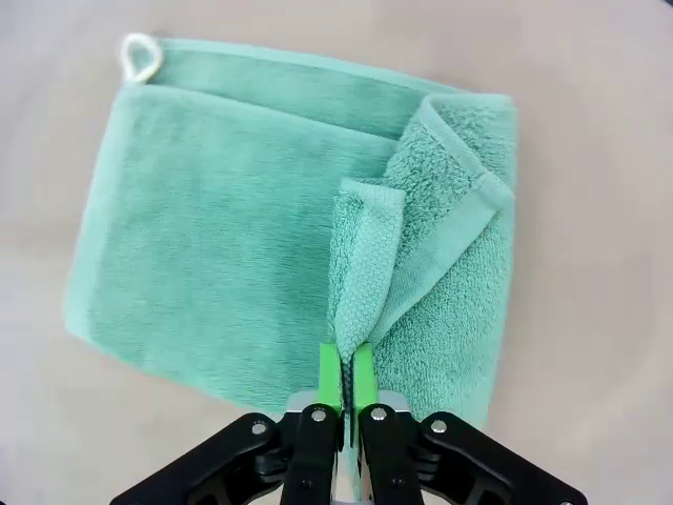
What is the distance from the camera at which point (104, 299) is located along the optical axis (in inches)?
7.70

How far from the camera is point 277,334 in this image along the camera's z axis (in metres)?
0.189

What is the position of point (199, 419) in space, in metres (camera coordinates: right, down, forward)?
(-0.087, 0.100, 0.212)

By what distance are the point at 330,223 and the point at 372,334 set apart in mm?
60

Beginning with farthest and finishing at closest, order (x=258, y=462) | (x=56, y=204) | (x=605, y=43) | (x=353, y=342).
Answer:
(x=56, y=204) → (x=605, y=43) → (x=353, y=342) → (x=258, y=462)

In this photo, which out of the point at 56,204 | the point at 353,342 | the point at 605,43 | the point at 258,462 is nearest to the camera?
the point at 258,462

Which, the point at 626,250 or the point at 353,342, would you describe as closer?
the point at 353,342

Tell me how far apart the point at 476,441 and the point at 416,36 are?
18.4cm

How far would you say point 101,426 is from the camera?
0.722ft

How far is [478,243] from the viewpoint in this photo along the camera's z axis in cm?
15.4

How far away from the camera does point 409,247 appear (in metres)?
0.148

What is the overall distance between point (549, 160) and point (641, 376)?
16.7 centimetres

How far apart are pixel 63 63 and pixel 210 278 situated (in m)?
0.181

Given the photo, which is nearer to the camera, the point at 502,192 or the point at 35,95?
the point at 502,192

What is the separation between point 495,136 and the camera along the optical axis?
0.151 metres

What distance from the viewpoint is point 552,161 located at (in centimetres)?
17.8

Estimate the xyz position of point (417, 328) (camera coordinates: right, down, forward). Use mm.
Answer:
(33, 29, 157)

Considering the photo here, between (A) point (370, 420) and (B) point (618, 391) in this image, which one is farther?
(B) point (618, 391)

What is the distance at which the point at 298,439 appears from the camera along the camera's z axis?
91mm

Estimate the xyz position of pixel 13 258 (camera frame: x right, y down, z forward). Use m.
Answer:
(-0.237, -0.001, 0.203)

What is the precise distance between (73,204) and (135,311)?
8.0cm

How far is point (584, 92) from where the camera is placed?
170 millimetres

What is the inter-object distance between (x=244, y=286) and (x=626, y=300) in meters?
0.226
